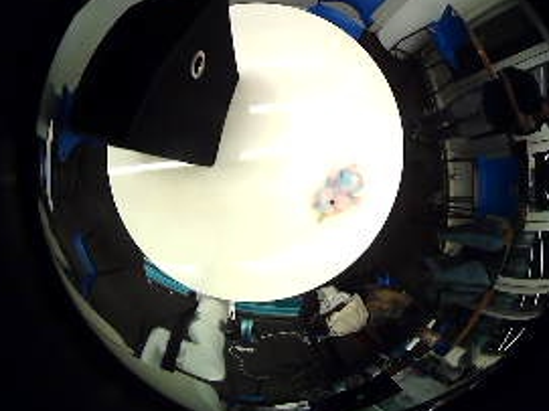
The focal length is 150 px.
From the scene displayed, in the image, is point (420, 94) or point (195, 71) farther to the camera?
point (420, 94)

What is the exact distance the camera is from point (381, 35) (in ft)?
2.24

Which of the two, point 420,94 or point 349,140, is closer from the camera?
point 349,140

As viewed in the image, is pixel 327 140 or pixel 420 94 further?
pixel 420 94

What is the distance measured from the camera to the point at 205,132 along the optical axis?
27.7cm

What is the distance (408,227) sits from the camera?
4.179 feet

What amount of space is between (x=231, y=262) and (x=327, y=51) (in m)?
0.74

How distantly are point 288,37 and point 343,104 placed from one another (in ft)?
1.05

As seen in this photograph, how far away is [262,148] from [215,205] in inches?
7.61

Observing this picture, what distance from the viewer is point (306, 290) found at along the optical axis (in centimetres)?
45.7

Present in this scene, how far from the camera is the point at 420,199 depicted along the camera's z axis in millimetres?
1230

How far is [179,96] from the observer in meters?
0.15

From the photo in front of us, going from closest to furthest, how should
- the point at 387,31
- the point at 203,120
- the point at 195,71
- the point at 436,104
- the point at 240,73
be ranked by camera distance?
the point at 195,71
the point at 203,120
the point at 240,73
the point at 387,31
the point at 436,104

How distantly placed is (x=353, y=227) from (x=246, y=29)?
0.77 metres

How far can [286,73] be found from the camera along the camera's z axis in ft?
1.10

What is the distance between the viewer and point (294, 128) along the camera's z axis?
1.221ft

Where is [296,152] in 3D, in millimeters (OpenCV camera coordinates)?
(57, -140, 385)

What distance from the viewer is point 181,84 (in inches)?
5.57

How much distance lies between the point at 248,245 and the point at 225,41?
0.47 meters

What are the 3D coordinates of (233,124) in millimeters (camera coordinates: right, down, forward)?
(-118, -206, 365)

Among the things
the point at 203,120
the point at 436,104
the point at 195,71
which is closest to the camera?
the point at 195,71

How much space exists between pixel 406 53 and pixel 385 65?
34.5 cm

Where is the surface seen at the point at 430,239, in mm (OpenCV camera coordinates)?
(1914, 636, 1324)
